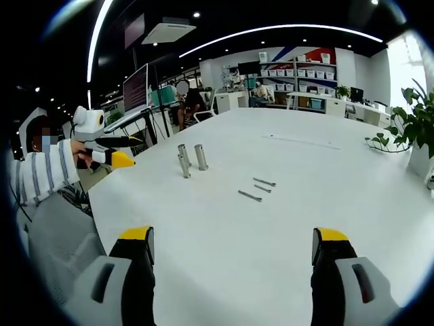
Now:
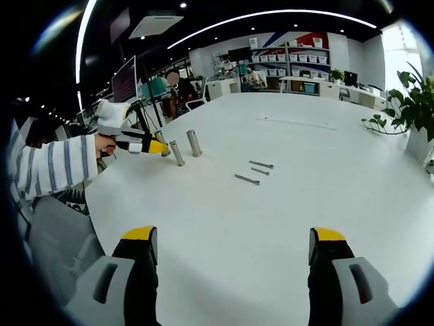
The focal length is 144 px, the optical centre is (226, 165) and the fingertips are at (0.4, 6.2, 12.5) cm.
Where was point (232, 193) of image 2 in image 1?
[234, 208]
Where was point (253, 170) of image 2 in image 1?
[256, 187]
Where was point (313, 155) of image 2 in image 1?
[315, 174]
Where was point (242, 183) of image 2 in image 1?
[245, 199]
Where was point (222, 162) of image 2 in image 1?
[226, 177]
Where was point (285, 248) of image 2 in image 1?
[283, 262]
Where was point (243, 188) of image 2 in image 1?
[245, 204]
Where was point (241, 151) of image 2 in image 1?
[246, 167]
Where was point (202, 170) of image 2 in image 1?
[207, 183]
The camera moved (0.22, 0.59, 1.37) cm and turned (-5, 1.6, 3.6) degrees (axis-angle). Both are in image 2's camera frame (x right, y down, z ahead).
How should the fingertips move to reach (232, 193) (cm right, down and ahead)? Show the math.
Match in image 1: (234, 208)
Lens distortion: small
Corrected for the turn = (234, 208) rotated by (5, -1.6, -3.6) degrees = (232, 194)
Disparity in y = 194 - 193 = 1 px, too small to triangulate
Depth ≈ 23.2 cm
Right of the camera = (x - centre x) · depth / focal length = (232 - 226) · 23.2 / 144 = 1.0 cm
Down from the camera = (y - centre y) · depth / focal length = (193 - 165) · 23.2 / 144 = 4.5 cm
Offset = (right, down, depth) - fingertips = (1.0, 4.5, 23.2) - (0.4, 6.2, 12.5) = (0.6, -1.7, 10.7) cm
Between the fingers? no
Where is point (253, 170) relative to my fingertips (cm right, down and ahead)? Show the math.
Match in image 1: (256, 187)
Lens distortion: small
Corrected for the turn = (256, 187) rotated by (5, -1.6, -3.6) degrees = (252, 172)
Disparity in y = 172 - 170 = 2 px, too small to triangulate
Depth ≈ 26.9 cm
Right of the camera = (x - centre x) · depth / focal length = (253 - 226) · 26.9 / 144 = 5.0 cm
Down from the camera = (y - centre y) · depth / focal length = (170 - 165) · 26.9 / 144 = 0.9 cm
Offset = (right, down, depth) - fingertips = (5.0, 0.9, 26.9) - (0.4, 6.2, 12.5) = (4.6, -5.3, 14.4) cm
Between the fingers? no
